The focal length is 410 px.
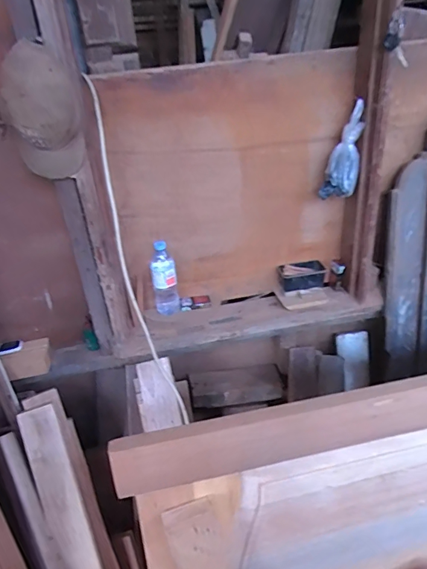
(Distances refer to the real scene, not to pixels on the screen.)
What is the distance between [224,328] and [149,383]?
10.79 inches

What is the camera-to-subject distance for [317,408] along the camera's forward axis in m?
0.75

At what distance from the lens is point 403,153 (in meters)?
1.18

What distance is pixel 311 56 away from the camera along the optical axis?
100.4 centimetres

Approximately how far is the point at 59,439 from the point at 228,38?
1.08 meters

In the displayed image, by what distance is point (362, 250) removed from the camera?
3.964 ft

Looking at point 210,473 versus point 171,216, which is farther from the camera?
point 171,216

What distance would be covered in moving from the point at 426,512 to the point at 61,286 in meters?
1.03

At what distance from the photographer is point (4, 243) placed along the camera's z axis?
1.11 meters

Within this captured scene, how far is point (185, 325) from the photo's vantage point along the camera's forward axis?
1260 millimetres

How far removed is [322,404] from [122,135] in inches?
29.58

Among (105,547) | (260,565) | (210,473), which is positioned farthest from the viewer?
(105,547)

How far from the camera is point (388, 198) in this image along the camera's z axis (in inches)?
49.14

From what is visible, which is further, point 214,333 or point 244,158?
point 214,333

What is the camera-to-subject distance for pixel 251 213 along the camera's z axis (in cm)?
122.2

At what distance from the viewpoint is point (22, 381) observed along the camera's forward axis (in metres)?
1.18

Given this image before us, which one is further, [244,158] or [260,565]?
[244,158]

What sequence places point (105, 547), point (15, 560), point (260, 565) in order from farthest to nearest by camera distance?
point (105, 547) > point (15, 560) > point (260, 565)

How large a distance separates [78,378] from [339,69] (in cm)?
111.9

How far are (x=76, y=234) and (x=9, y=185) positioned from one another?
203mm

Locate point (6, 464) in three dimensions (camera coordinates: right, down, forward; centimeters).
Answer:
(-52.9, 46.1, 106.1)

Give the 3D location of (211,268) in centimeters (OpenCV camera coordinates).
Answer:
(-0.5, -5.0, 128.4)

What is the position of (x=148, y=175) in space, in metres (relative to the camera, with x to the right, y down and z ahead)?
(-0.171, -0.286, 1.084)
